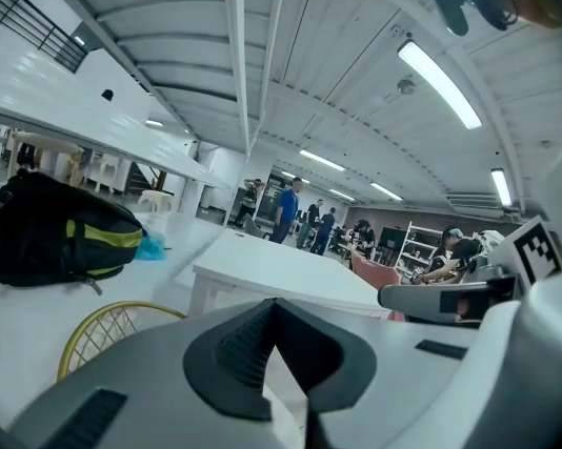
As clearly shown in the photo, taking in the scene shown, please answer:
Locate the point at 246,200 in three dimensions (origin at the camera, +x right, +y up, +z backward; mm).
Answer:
(-951, 679, -4331)

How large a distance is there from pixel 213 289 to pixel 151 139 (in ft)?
1.362

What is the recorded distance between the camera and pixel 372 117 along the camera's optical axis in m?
2.099

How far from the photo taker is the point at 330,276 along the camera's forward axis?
0.718 m

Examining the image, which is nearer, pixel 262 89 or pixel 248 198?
pixel 262 89

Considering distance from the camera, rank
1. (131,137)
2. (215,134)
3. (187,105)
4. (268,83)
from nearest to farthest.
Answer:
(131,137) < (187,105) < (215,134) < (268,83)

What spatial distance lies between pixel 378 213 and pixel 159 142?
20.263ft

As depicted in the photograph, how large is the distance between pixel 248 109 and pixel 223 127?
0.577 meters

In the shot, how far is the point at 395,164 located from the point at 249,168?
3.769 metres

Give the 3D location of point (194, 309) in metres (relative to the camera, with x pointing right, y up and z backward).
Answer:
(-0.269, -0.271, -0.424)

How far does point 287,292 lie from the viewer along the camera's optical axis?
17.31 inches

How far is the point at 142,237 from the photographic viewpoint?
1.378ft

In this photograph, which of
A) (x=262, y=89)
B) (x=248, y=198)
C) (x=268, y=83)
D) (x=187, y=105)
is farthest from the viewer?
(x=248, y=198)

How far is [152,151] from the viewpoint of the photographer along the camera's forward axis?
212 mm

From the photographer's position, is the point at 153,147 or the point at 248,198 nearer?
the point at 153,147

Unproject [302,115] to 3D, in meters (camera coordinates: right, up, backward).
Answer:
(0.438, 2.101, -2.688)

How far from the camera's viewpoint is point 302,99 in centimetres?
213.8

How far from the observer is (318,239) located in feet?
15.090

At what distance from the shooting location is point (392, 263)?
4521 mm

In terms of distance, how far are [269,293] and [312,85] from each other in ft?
9.036

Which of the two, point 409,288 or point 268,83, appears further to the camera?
point 268,83

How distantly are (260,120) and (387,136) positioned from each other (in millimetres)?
2368

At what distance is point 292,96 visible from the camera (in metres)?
2.105
